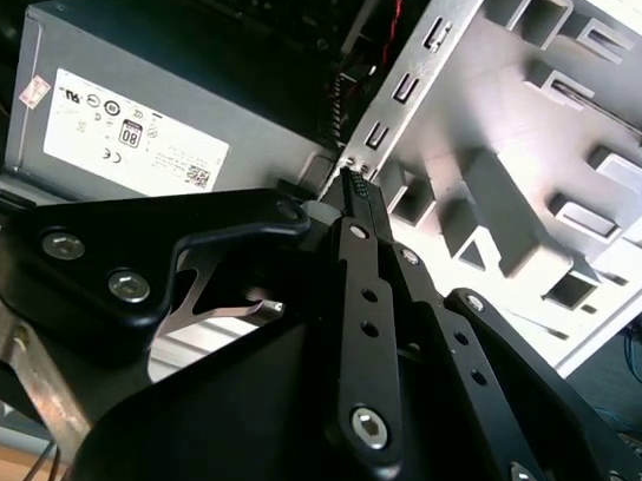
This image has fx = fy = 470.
Prompt: Which of the spot at pixel (6, 446) or the spot at pixel (144, 223) is the shorter distance from the camera?
Response: the spot at pixel (144, 223)

Prompt: Give me the depth of the spot at pixel (536, 106).
Response: 13.6 inches

Prompt: The spot at pixel (441, 106) is how far from the camera?
Response: 13.7 inches

Prompt: Which is at a greater distance from the camera, the spot at pixel (529, 413) or the spot at pixel (431, 110)?
Response: the spot at pixel (431, 110)

Prompt: Depth of the spot at pixel (295, 1) from the viewer?
Response: 11.8 inches

Prompt: What distance separates the spot at pixel (6, 446) from the spot at pixel (529, 413)?
Response: 39.9 inches

Prompt: Roughly how far is the spot at pixel (536, 106) from the spot at pixel (295, 1) in the actual scene?
Response: 7.5 inches

